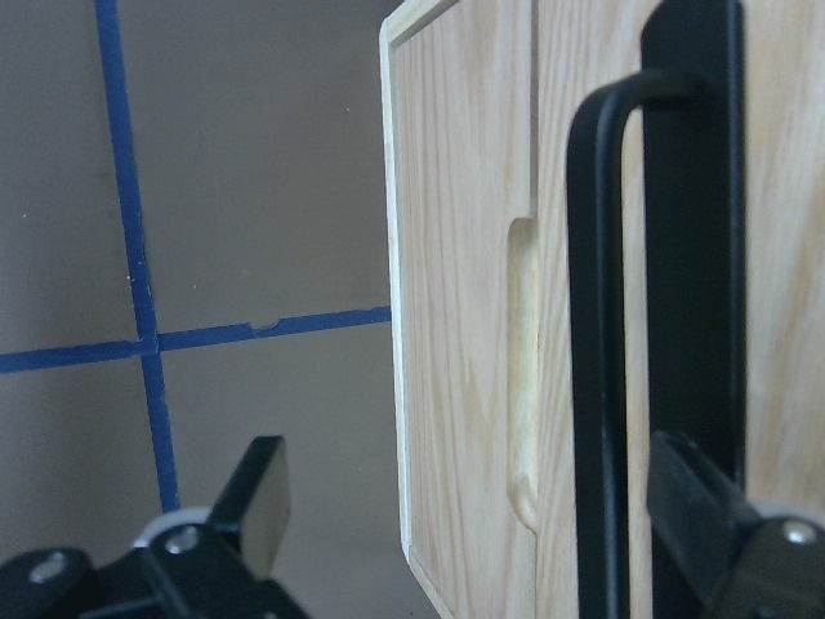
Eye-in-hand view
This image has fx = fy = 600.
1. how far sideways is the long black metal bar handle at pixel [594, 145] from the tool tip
Probably 27 mm to the right.
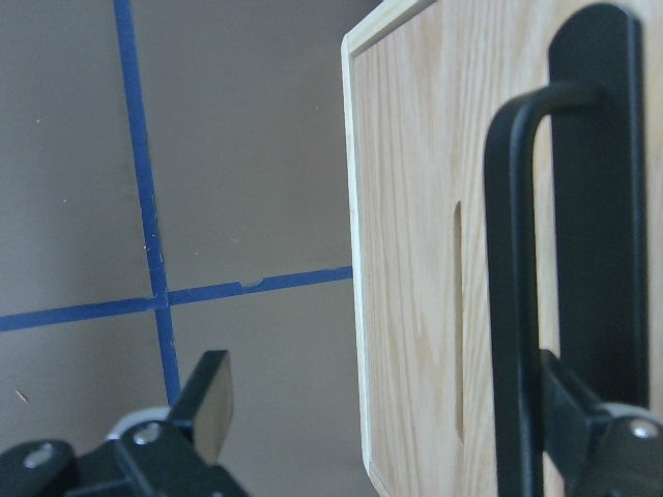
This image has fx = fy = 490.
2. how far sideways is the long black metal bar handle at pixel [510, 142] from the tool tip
Probably 36 mm to the right.
